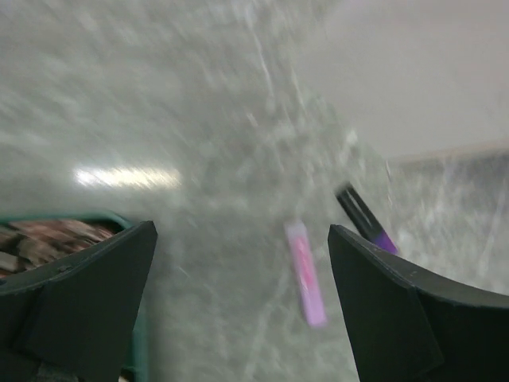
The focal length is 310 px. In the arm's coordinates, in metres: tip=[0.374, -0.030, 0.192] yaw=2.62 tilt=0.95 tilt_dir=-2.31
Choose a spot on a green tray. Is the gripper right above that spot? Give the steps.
Green tray: pixel (137, 362)
Spot straight below the gripper: (197, 215)
Gap right in the image ≈ -0.054 m
Gap up in the image ≈ -0.114 m
Image right, in the arm's axes = (cos(yaw), sin(yaw)) = (cos(2.62), sin(2.62)) = (-0.867, 0.498)
Image up, in the arm's axes = (-sin(yaw), cos(yaw)) = (-0.498, -0.867)
Move = gap right × image right + gap up × image up = -0.054 × (-0.867, 0.498) + (-0.114) × (-0.498, -0.867) = (0.104, 0.072) m
New position = tip + move = (0.374, -0.030) + (0.104, 0.072) = (0.478, 0.042) m
Distance to move = √(0.104² + 0.072²) = 0.126 m
Lined up (within 0.02 m)? 0.126 ≥ 0.02, so no
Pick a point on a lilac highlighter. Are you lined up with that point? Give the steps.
Lilac highlighter: pixel (296, 230)
Spot straight below the gripper: (197, 215)
Gap right in the image ≈ 0.113 m
Gap up in the image ≈ -0.017 m
Image right, in the arm's axes = (cos(yaw), sin(yaw)) = (cos(2.62), sin(2.62)) = (-0.867, 0.498)
Image up, in the arm's axes = (-sin(yaw), cos(yaw)) = (-0.498, -0.867)
Move = gap right × image right + gap up × image up = 0.113 × (-0.867, 0.498) + (-0.017) × (-0.498, -0.867) = (-0.090, 0.071) m
New position = tip + move = (0.374, -0.030) + (-0.090, 0.071) = (0.284, 0.041) m
Distance to move = √((-0.090)² + 0.071²) = 0.115 m
Lined up (within 0.02 m)? 0.115 ≥ 0.02, so no
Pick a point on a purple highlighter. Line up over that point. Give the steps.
Purple highlighter: pixel (368, 227)
Spot straight below the gripper: (197, 215)
Gap right in the image ≈ 0.198 m
Gap up in the image ≈ -0.014 m
Image right, in the arm's axes = (cos(yaw), sin(yaw)) = (cos(2.62), sin(2.62)) = (-0.867, 0.498)
Image up, in the arm's axes = (-sin(yaw), cos(yaw)) = (-0.498, -0.867)
Move = gap right × image right + gap up × image up = 0.198 × (-0.867, 0.498) + (-0.014) × (-0.498, -0.867) = (-0.165, 0.111) m
New position = tip + move = (0.374, -0.030) + (-0.165, 0.111) = (0.209, 0.081) m
Distance to move = √((-0.165)² + 0.111²) = 0.199 m
Already lined up (within 0.02 m)? 0.199 ≥ 0.02, so no
